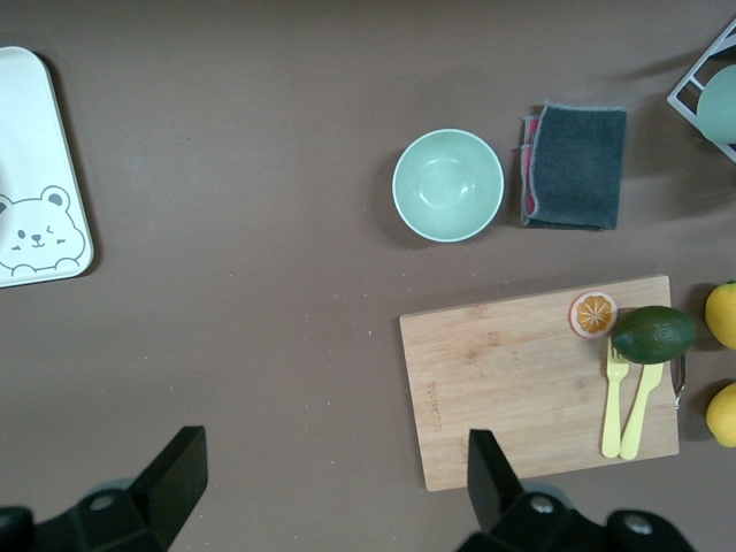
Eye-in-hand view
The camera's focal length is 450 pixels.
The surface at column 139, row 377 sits 575 millimetres from the camera.
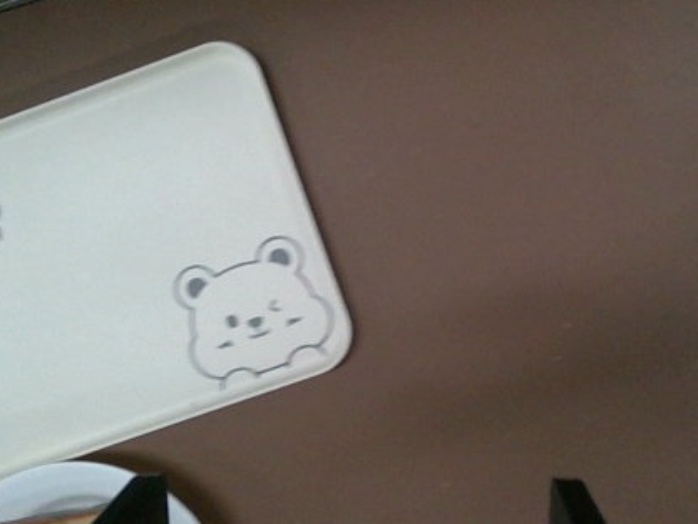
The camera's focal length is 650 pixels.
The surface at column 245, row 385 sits 523 millimetres from the camera.
